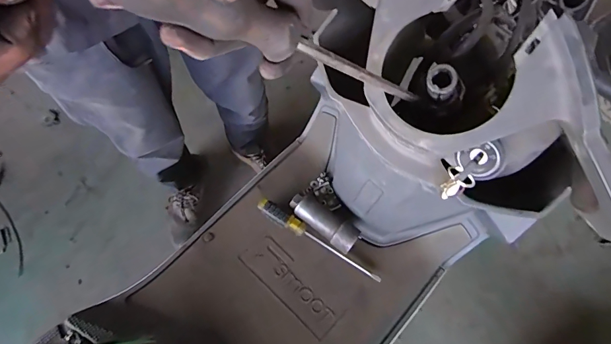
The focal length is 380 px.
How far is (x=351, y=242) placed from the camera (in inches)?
28.35

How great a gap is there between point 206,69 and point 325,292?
1.489 ft

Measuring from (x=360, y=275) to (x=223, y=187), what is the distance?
1.744 ft

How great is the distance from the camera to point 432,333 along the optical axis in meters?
1.062

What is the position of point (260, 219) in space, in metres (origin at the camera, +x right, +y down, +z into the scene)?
(-0.090, 0.096, 0.776)

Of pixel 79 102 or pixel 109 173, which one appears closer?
pixel 79 102

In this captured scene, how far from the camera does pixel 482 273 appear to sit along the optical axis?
3.576 feet

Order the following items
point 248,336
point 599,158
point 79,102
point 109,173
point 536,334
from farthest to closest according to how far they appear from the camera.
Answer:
point 109,173 → point 536,334 → point 248,336 → point 79,102 → point 599,158

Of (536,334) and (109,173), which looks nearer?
(536,334)

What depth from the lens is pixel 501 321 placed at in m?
1.039

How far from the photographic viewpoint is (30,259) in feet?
3.618

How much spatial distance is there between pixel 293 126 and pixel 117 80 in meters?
0.767

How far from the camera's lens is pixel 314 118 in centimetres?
84.4

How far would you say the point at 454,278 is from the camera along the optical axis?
1.102 m

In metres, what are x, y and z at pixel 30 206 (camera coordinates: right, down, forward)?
(-0.803, 0.101, 1.147)

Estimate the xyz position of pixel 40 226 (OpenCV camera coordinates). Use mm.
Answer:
(-767, 157, 1134)

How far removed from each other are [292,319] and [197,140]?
2.078ft

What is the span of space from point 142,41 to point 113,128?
0.559 feet

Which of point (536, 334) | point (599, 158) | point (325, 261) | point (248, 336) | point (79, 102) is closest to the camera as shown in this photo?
point (599, 158)

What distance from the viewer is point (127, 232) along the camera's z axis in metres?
1.146

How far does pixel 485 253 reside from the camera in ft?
3.630

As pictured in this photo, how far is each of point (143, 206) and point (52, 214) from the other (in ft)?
0.839

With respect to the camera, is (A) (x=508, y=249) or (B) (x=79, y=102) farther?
(A) (x=508, y=249)
